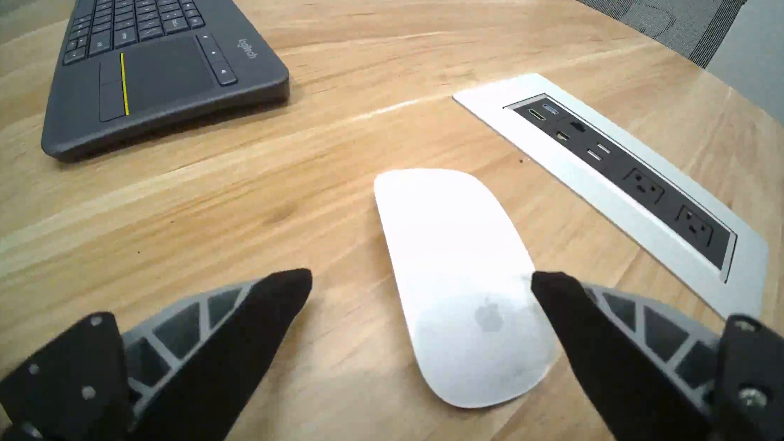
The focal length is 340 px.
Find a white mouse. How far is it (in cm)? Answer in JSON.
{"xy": [484, 340], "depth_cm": 11.7}
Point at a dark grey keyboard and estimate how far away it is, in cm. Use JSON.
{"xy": [135, 2], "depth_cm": 24.1}
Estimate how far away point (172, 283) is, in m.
0.117
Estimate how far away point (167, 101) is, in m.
0.165
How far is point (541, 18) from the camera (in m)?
0.499
